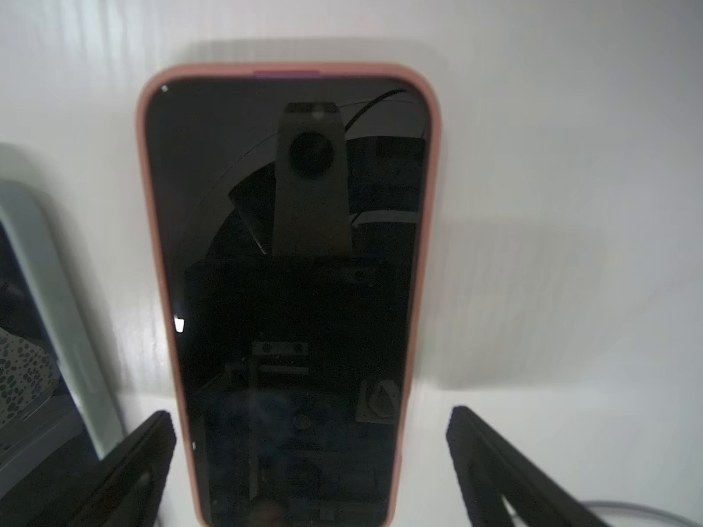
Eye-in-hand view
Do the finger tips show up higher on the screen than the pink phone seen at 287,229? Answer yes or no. no
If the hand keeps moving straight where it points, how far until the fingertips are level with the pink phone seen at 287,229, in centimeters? 1.4 centimeters
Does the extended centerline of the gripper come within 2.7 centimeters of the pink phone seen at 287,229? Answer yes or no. no
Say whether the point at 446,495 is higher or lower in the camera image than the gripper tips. lower
